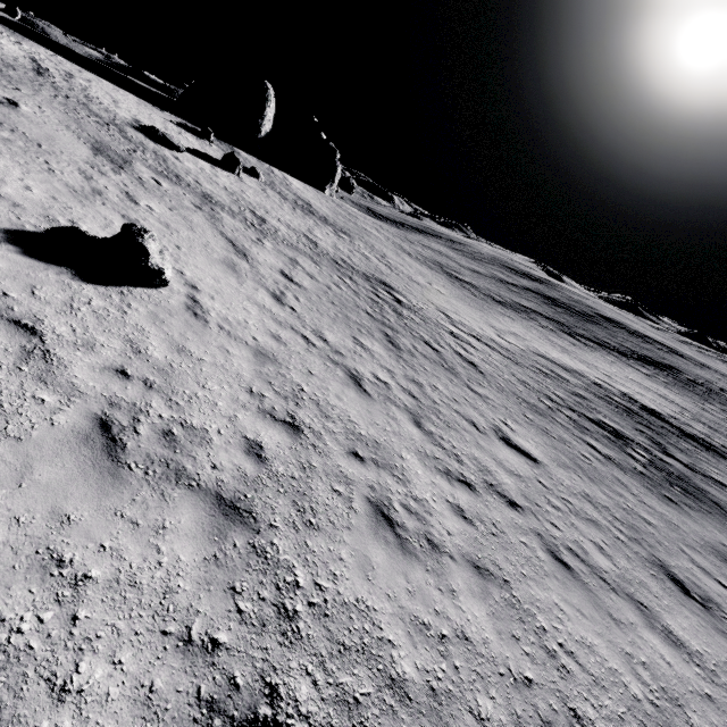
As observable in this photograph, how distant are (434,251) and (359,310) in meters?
41.9

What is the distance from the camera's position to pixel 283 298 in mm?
11781

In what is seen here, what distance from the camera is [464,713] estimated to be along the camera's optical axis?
4.07 m

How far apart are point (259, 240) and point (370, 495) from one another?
13262 millimetres

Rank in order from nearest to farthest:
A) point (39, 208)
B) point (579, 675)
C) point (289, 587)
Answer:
point (289, 587) < point (579, 675) < point (39, 208)

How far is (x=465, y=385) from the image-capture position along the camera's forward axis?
13.6m

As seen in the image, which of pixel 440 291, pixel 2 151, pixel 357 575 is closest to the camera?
pixel 357 575

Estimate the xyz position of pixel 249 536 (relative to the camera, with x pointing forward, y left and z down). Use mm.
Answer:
(4488, 1410, 2139)

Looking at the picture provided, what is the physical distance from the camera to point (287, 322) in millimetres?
10414

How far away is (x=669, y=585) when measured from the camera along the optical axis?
27.9ft

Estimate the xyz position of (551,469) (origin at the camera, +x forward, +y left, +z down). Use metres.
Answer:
(10.88, -5.62, 3.18)

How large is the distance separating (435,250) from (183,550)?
56.1 meters

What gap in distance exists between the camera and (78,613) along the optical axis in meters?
3.11

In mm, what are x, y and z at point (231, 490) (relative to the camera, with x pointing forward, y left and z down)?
(4898, 1783, 1707)

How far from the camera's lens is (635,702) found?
17.5ft

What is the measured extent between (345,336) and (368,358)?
1147 mm

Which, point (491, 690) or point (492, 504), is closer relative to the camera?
point (491, 690)

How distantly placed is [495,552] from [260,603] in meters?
4.52

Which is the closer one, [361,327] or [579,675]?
[579,675]

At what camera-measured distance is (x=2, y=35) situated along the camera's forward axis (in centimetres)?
1938

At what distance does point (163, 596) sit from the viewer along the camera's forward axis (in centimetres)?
353

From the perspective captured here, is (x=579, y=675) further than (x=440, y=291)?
No

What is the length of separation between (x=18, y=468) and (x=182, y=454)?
1.62 meters
